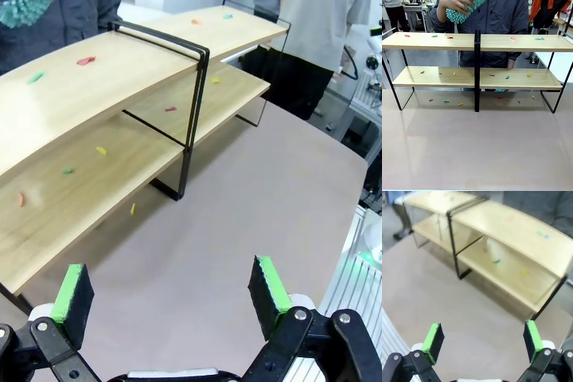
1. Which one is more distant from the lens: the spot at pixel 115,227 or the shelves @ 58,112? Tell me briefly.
Probably the spot at pixel 115,227.
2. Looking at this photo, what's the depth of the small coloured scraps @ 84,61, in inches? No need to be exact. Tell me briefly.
Depth: 14 inches.
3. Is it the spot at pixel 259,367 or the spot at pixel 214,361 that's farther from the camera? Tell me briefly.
The more distant is the spot at pixel 214,361.
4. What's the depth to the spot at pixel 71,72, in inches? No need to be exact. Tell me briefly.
Looks like 14 inches.
